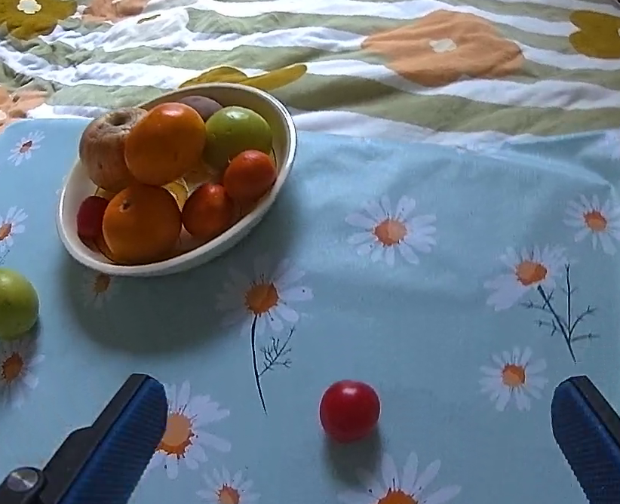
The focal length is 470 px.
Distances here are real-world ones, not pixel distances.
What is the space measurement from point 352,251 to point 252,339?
0.287 ft

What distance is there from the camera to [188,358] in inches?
10.99

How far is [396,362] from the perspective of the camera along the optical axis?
0.846ft

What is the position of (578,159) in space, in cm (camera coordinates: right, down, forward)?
(22.0, -7.7, 33.2)

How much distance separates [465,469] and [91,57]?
1124 millimetres

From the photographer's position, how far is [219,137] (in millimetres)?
314

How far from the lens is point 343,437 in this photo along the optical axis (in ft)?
0.73

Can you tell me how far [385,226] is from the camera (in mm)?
315

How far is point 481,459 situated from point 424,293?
0.355ft

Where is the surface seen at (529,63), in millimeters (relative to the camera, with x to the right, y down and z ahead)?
(370, -326, 685)

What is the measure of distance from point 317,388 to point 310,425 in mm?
22

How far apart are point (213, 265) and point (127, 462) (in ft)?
0.76

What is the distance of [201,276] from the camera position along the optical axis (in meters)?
0.31

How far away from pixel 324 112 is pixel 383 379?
504mm

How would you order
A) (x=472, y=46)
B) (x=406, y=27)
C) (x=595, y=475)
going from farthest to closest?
(x=406, y=27), (x=472, y=46), (x=595, y=475)

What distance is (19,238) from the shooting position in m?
0.37

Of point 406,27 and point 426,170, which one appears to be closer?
point 426,170

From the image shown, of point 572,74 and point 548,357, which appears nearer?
point 548,357

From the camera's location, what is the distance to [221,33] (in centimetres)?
89.4

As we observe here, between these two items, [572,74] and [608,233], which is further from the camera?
[572,74]

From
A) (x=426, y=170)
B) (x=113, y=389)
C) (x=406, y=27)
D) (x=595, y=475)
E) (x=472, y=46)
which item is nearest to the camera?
(x=595, y=475)

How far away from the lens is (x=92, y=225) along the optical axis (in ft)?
1.07

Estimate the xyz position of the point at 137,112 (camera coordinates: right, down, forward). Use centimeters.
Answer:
(-14.0, -11.1, 34.2)
